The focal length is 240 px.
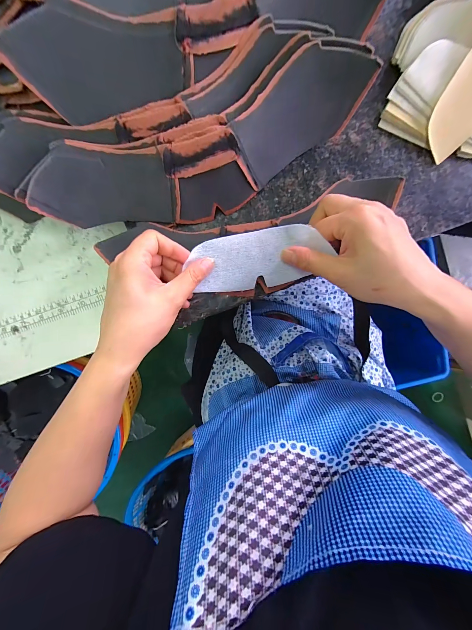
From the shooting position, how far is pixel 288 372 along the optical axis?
14.11 inches

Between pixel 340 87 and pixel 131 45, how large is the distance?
6.83 inches

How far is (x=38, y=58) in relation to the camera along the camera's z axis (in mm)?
180

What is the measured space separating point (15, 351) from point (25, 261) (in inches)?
4.63

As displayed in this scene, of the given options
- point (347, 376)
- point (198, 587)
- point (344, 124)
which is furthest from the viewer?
point (347, 376)

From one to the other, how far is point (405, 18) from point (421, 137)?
0.11m

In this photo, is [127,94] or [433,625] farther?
[127,94]

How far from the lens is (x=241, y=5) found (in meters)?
0.19

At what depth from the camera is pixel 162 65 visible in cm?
19.9

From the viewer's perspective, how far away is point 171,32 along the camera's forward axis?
0.19m

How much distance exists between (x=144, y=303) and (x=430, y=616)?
0.857ft

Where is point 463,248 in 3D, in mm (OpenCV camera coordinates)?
(782, -227, 835)

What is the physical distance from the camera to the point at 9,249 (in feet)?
0.97

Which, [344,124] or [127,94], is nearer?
[127,94]

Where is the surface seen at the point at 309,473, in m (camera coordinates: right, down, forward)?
(0.059, 0.126, 0.194)

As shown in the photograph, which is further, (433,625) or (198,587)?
(198,587)

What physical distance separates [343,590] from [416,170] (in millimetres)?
365

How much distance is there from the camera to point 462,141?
252mm

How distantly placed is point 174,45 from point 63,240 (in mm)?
226

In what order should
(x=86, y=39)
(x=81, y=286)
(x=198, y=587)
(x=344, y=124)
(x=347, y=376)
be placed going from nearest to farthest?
(x=198, y=587), (x=86, y=39), (x=344, y=124), (x=81, y=286), (x=347, y=376)

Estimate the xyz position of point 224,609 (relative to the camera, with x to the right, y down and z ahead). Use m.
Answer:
(-0.007, 0.169, 0.140)

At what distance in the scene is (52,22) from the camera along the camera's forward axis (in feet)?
0.57

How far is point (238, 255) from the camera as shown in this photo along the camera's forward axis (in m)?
0.26
